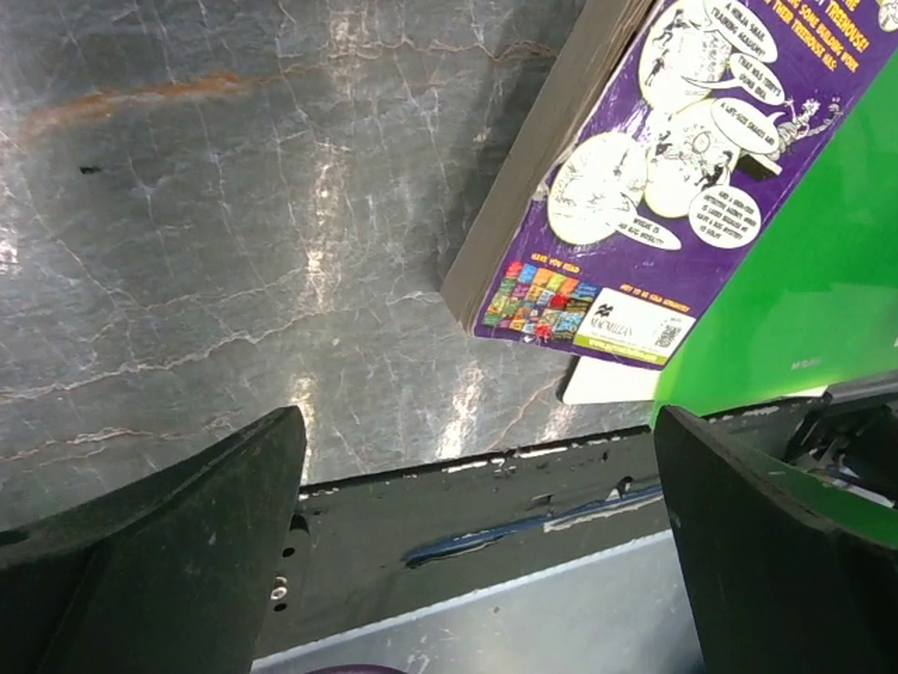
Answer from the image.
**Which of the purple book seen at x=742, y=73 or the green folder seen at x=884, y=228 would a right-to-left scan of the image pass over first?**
the green folder

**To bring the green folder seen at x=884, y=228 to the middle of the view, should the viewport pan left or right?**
right

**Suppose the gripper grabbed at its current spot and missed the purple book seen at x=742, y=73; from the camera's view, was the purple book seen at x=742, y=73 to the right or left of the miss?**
right

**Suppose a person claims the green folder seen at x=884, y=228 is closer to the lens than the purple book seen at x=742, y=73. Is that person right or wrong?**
wrong

